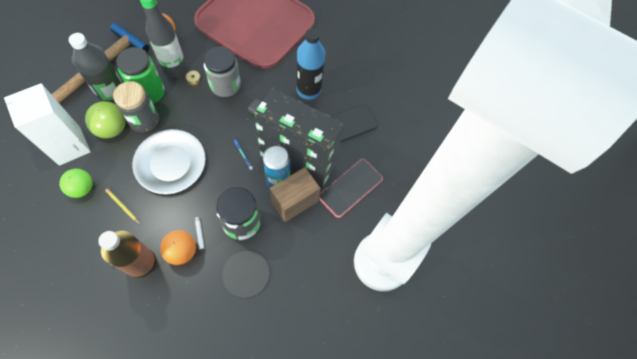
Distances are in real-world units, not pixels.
1. How far from the spot at pixel column 56, row 90 is the spot at pixel column 272, row 221? Answer in a sentence.
The actual distance between the spot at pixel column 272, row 221 and the spot at pixel column 56, row 90 is close to 62.5 cm.
2. The bottle at column 310, row 65 is how far from the camera? Answer in a sentence.
In this image, the depth of the bottle at column 310, row 65 is roughly 97.1 cm.
3. Taking depth into account, what's the distance between the bottle at column 310, row 65 and the coaster at column 245, row 274? Answer in a sentence.
The bottle at column 310, row 65 and the coaster at column 245, row 274 sit about 47.3 cm from each other.
